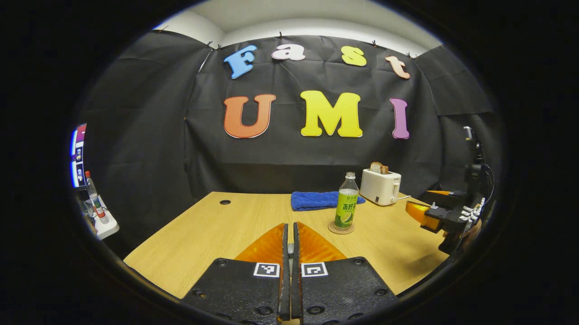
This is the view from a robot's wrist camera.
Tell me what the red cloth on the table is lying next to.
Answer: The cloth is blue, not red; it's beside the bottle.
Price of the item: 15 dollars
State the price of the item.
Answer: The item's price is 15 dollars.
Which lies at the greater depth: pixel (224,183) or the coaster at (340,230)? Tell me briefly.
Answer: That's pixel (224,183).
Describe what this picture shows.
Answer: A fisheye view from a gripper shows a wooden table with a green-labelled bottle, a blue cloth and a white toaster, in front of a black curtain with colourful letters spelling "Fast UMI".
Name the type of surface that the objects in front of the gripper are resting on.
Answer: A light wooden table
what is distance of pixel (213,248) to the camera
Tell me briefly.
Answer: Maybe 28.6 cm.
